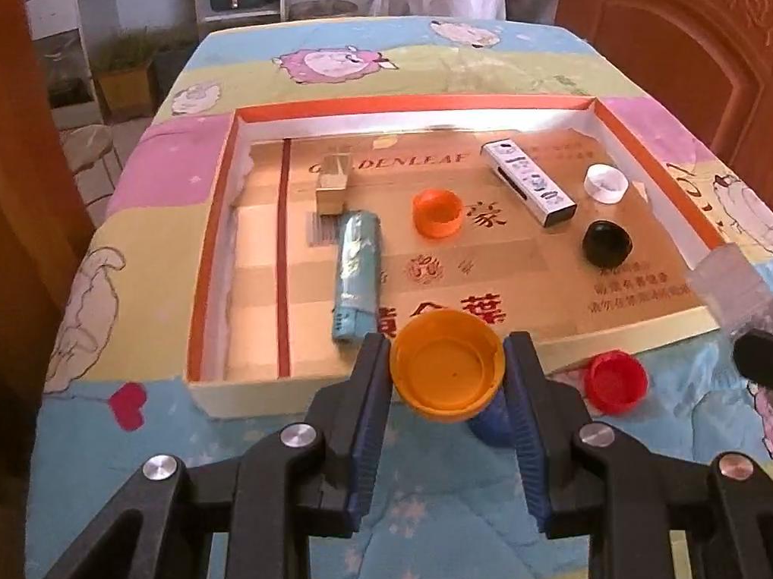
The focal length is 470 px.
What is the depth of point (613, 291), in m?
0.259
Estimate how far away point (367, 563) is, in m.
0.142
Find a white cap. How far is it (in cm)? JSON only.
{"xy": [604, 184], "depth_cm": 31.2}
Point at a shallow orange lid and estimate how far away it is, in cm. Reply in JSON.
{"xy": [447, 358], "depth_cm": 12.2}
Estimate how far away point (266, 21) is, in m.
1.530
